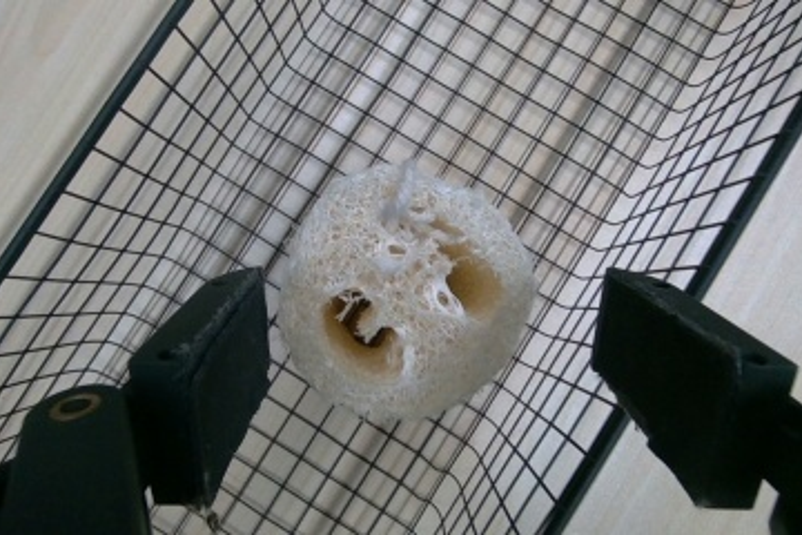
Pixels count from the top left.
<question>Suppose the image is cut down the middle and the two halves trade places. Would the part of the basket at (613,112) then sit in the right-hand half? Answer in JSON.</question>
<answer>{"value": "no"}</answer>
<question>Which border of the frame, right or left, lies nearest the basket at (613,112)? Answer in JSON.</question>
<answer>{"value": "right"}</answer>
